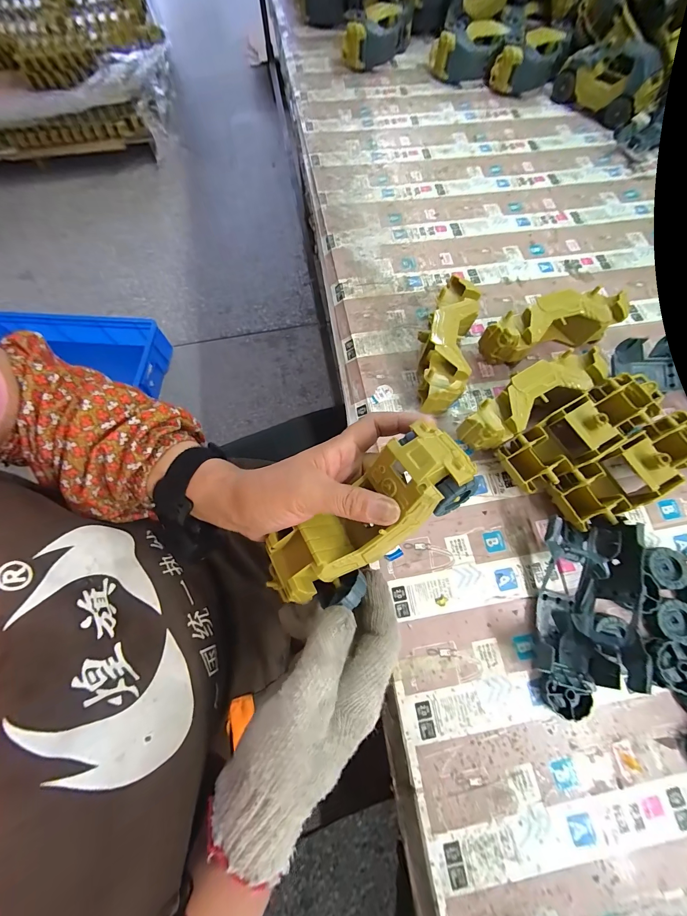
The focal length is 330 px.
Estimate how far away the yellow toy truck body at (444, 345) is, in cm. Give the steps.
Endpoints: (454, 274), (436, 416)
Real size ≈ 16.3 cm
Apparent size = √((454 − 436)² + (416 − 274)²) = 143 px
Depth = focal length × real size / apparent size = 330 × 16.3 / 143 = 37.6 cm
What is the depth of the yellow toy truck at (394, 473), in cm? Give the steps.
Endpoints: (269, 585), (465, 451)
Real size ≈ 17.4 cm
Apparent size = √((465 − 269)² + (585 − 451)²) = 237 px
Depth = focal length × real size / apparent size = 330 × 17.4 / 237 = 24.2 cm
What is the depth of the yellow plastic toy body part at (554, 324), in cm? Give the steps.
Endpoints: (478, 343), (628, 304)
Real size ≈ 18.2 cm
Apparent size = √((628 − 478)² + (343 − 304)²) = 155 px
Depth = focal length × real size / apparent size = 330 × 18.2 / 155 = 38.7 cm
